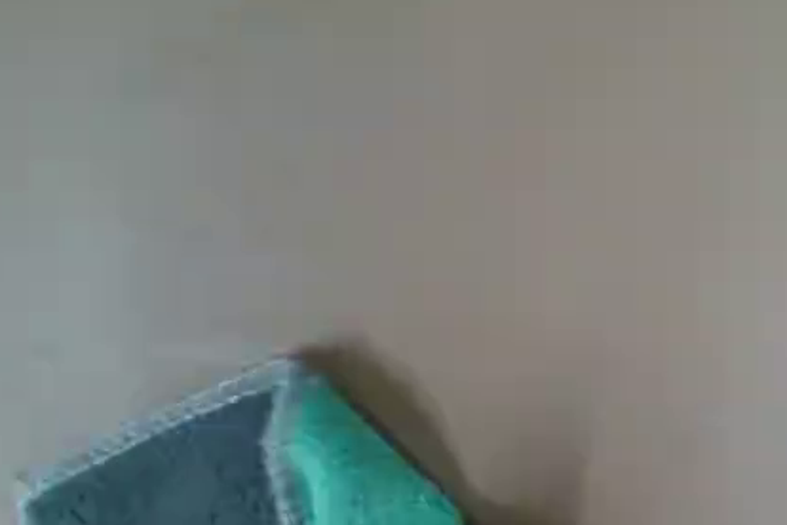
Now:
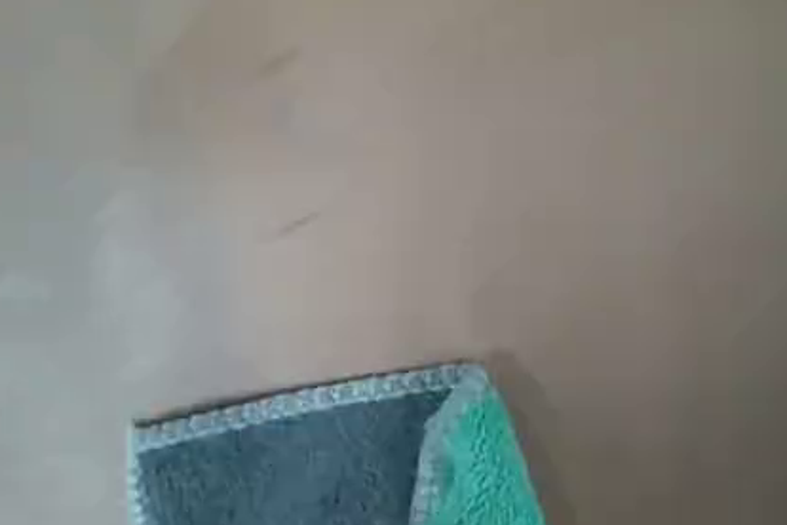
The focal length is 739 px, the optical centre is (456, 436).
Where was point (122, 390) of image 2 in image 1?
out of view
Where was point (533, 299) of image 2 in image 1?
out of view
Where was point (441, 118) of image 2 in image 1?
out of view
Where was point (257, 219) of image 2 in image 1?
out of view
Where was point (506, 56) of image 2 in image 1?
out of view
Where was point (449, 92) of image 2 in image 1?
out of view
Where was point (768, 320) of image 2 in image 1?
out of view
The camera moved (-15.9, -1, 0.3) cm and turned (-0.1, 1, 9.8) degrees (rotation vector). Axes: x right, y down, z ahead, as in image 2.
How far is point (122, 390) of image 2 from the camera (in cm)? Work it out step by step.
Match in image 1: out of view, so can't triangulate
Depth ≈ 15.8 cm
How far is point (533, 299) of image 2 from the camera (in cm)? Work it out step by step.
Match in image 1: out of view, so can't triangulate
Depth ≈ 14.2 cm
